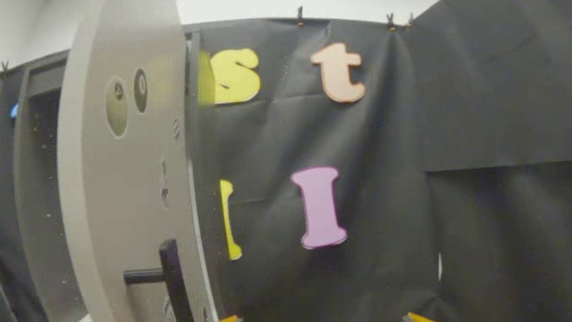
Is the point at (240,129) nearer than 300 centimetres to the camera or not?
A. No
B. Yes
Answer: B.
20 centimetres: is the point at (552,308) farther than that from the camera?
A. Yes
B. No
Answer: A.
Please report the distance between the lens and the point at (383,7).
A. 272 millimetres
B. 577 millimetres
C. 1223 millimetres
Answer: C.
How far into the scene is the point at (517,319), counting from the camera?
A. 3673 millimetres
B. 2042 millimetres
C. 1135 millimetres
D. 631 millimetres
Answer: D.
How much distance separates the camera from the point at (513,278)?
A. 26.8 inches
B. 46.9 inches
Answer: A.
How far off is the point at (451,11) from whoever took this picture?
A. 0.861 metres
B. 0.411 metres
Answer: A.
